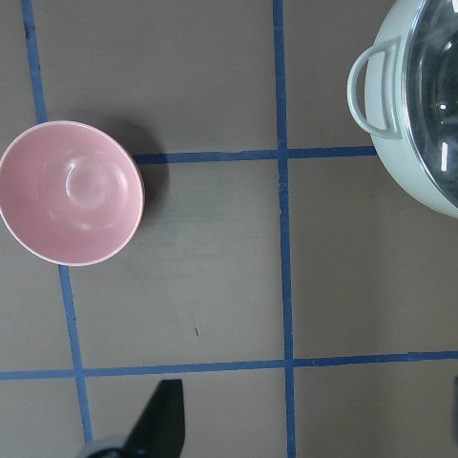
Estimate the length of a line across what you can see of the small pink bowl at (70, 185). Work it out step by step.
True span ≈ 13.3 cm
Opposite edges: (15, 139), (122, 246)
Span in pixels = √((122 − 15)² + (246 − 139)²) = 151 px
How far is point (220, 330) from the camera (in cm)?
49.7
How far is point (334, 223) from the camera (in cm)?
47.4
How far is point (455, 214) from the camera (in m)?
0.370
